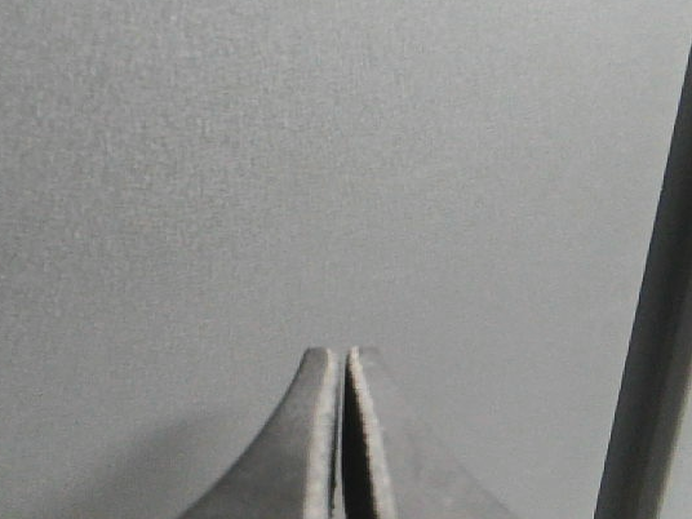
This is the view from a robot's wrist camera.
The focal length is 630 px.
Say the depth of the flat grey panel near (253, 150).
159 millimetres
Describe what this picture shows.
A close view of a plain, speckled surface with a dark strip along the right side and the tips of the gripper's two fingers at the bottom.
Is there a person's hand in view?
No, there isn't.
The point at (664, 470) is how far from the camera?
325 millimetres
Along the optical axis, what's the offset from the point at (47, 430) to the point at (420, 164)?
26 millimetres
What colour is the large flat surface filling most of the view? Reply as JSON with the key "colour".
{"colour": "grey"}
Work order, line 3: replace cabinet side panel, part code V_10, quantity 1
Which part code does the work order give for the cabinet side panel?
V_10
